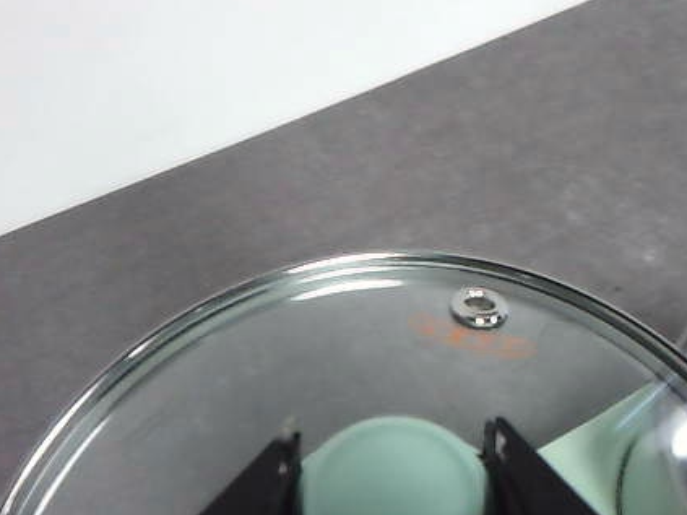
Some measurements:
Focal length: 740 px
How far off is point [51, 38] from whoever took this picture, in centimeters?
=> Its depth is about 51.2 cm.
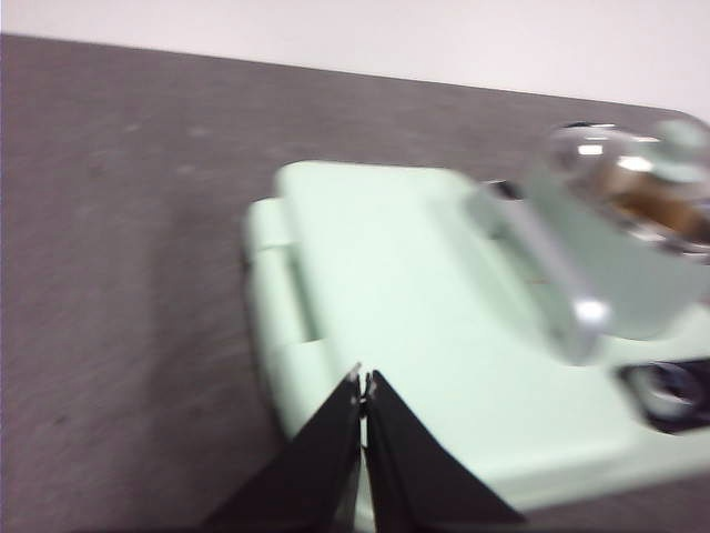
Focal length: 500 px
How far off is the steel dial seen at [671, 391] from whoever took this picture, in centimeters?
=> Its depth is about 32.5 cm.
